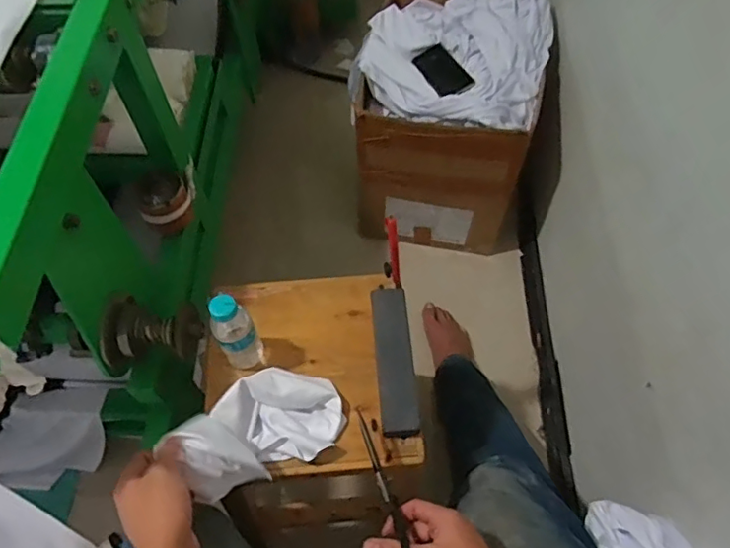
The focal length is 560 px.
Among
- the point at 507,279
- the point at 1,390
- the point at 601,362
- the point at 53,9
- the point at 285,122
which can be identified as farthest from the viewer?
the point at 285,122

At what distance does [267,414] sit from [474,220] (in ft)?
2.692

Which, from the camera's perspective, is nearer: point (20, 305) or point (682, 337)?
point (20, 305)

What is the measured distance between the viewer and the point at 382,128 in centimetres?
113.0

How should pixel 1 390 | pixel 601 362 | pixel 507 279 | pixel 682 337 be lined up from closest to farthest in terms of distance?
pixel 1 390 < pixel 682 337 < pixel 601 362 < pixel 507 279

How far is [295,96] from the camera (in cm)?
190.7

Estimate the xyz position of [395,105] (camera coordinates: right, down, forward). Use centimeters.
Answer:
(6.5, -36.4, 121.3)

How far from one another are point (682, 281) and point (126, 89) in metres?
0.807

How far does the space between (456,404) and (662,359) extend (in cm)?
37.3

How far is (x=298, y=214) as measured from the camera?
213.4 centimetres

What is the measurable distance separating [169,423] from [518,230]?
102.8 cm

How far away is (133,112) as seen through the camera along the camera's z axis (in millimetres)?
813

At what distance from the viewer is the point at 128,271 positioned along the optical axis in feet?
2.588

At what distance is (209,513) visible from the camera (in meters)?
0.629

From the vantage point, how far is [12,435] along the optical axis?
1.088 metres

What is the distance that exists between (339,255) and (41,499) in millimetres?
1324

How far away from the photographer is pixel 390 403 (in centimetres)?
72.3

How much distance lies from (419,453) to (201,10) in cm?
116.7

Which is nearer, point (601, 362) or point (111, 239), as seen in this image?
point (111, 239)

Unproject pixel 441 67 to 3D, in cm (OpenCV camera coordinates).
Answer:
(16.8, -45.5, 123.5)

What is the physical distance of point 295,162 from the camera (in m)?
2.049

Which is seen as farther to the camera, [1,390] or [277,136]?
[277,136]

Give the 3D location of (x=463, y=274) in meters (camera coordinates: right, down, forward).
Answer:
(0.260, 0.001, 1.485)
